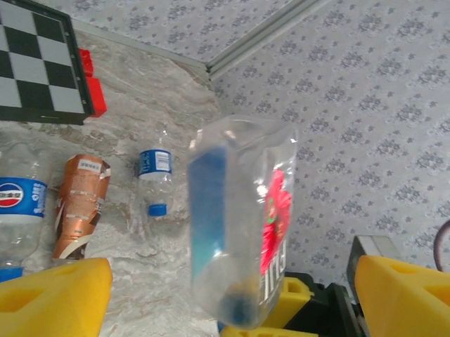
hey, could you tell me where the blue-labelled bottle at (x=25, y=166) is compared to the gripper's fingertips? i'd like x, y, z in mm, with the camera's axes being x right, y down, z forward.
(-235, -38, 221)
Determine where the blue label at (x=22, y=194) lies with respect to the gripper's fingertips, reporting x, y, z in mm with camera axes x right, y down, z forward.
(-228, -6, 208)
